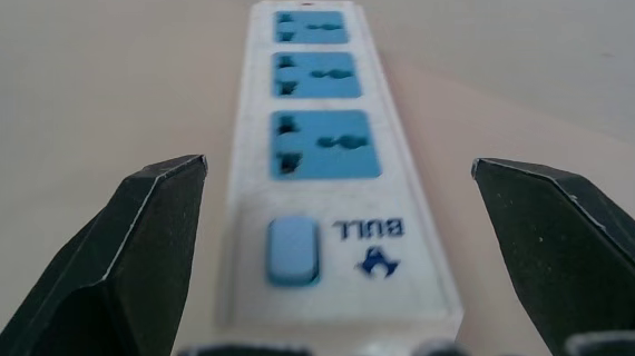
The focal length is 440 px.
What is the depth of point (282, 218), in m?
0.120
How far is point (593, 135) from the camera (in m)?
0.218
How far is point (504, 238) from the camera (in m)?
0.092
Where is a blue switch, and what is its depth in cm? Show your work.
Position in the image: (293, 235)
Edges: (266, 251), (318, 251)
Span in the image = 318 - 266 = 52 px
Real span ≈ 1.3 cm
Depth = focal length × real span / span in the image = 440 × 1.3 / 52 = 11.0 cm
